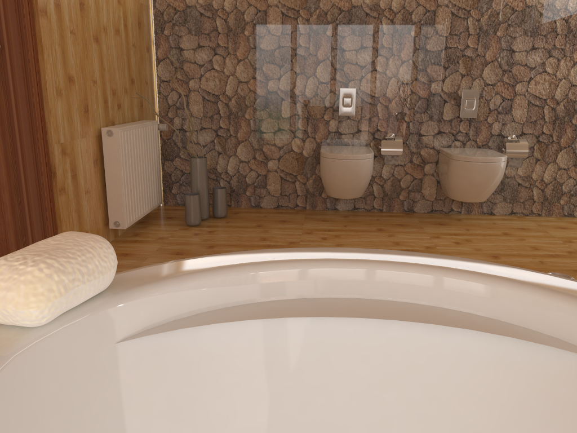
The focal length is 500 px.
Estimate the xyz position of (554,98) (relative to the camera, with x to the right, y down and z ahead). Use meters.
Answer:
(1.90, -0.84, 3.57)

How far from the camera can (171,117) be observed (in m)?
3.83

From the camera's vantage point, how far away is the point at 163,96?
3794mm

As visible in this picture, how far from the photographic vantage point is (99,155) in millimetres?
2902

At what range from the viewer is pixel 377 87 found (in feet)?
12.0

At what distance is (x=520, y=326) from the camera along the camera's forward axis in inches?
25.9

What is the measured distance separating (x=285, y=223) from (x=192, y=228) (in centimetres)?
65

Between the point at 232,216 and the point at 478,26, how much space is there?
7.24 ft

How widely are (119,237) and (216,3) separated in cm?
181

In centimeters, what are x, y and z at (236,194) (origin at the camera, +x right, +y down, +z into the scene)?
(-41, -18, 394)

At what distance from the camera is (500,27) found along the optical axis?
11.4 ft

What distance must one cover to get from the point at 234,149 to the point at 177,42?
2.89 ft

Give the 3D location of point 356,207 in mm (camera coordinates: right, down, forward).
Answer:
(533, -68, 3889)

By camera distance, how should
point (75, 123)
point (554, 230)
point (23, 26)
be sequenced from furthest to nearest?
point (554, 230) → point (75, 123) → point (23, 26)

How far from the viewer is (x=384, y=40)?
3569 mm

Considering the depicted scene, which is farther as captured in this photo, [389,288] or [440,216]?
[440,216]

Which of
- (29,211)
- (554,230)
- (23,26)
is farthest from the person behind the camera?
(554,230)

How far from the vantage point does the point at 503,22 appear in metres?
3.48

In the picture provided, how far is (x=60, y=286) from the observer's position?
0.51 meters

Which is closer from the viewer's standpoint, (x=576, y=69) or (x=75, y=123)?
(x=75, y=123)

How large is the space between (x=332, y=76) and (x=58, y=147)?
2.00m

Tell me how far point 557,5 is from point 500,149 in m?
1.02
